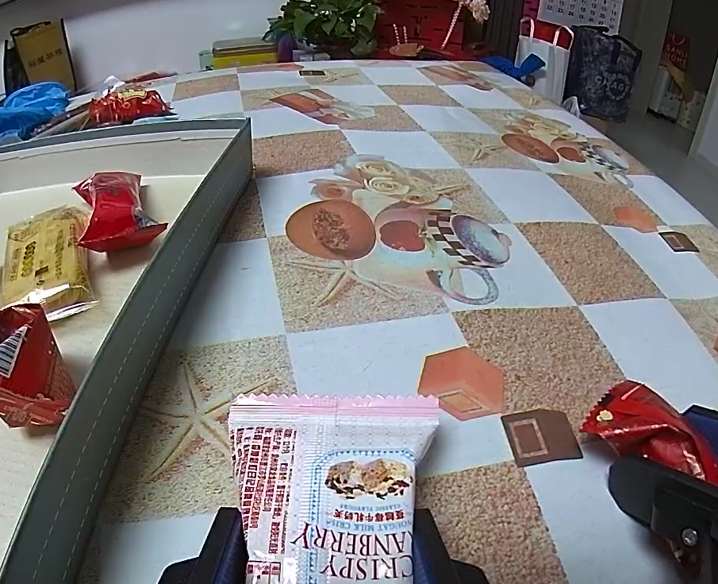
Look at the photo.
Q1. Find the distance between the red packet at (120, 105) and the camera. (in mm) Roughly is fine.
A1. 335 mm

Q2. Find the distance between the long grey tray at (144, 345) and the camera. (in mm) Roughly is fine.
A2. 139 mm

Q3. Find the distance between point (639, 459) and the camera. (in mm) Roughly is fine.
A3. 116 mm

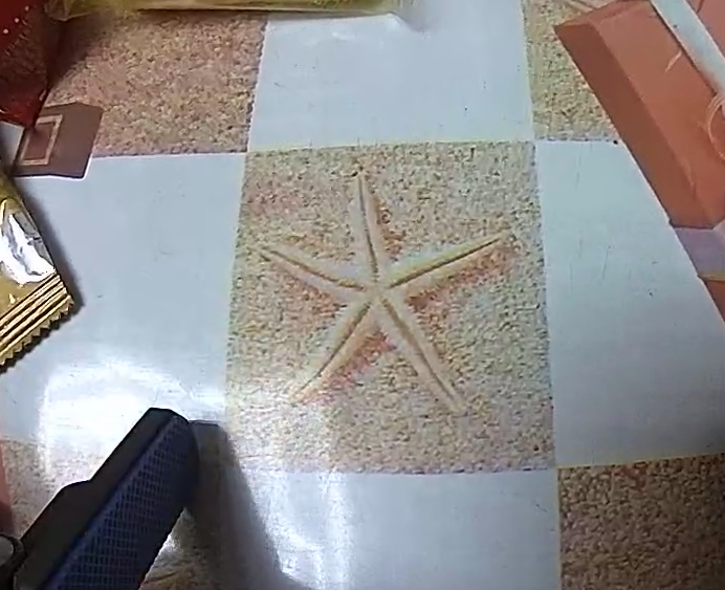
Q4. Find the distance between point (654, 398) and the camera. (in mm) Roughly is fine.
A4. 106 mm

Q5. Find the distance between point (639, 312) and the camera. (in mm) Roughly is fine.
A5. 111 mm

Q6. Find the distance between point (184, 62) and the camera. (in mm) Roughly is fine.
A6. 142 mm

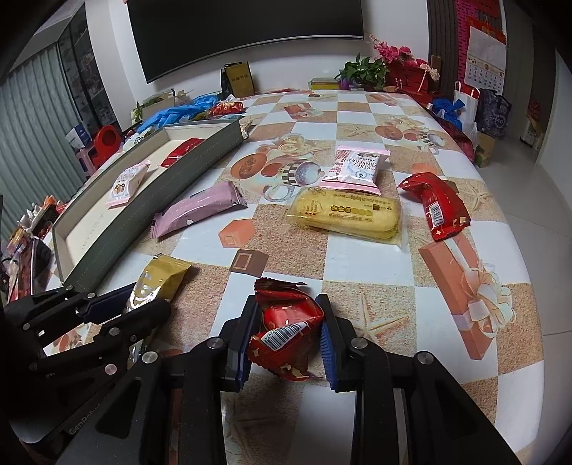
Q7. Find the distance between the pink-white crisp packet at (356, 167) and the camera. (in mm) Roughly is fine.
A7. 173 mm

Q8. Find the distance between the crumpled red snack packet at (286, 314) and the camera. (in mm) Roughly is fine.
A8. 99 mm

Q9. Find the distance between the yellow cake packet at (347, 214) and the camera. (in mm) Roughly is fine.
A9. 147 mm

